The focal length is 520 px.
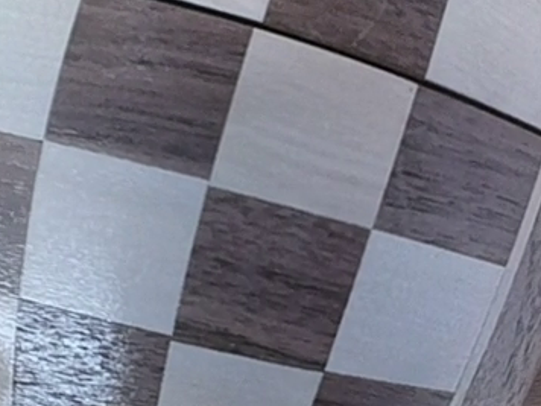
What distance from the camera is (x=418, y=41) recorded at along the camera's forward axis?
0.088m

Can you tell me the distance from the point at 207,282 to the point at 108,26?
48mm

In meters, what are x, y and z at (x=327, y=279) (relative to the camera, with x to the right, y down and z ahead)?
(0.010, 0.014, 0.094)

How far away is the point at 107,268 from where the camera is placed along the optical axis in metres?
0.090

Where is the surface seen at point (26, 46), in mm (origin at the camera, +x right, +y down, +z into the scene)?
(-43, -28, 82)

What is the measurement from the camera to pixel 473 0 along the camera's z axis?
0.088 m

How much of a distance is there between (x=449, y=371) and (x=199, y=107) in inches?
2.87

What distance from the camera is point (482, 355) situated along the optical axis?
10.0 cm

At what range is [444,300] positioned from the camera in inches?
3.82

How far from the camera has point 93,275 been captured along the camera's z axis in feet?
0.294

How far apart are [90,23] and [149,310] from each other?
52 mm

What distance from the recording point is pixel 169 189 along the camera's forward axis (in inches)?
3.49

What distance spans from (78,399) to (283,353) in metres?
0.043

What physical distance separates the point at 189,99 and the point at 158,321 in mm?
40

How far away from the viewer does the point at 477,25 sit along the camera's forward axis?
0.291 feet

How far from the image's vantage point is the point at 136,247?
0.090 meters

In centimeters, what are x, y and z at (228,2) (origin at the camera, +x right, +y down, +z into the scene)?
(-0.8, -3.4, 8.4)

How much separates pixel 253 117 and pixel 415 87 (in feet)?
0.097
